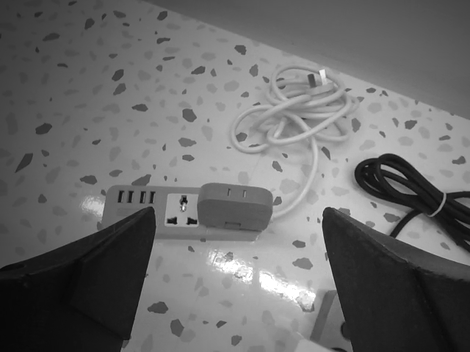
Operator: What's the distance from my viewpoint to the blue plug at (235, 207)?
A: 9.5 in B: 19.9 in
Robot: A
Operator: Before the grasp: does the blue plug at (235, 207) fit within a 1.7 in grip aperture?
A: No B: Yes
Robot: A
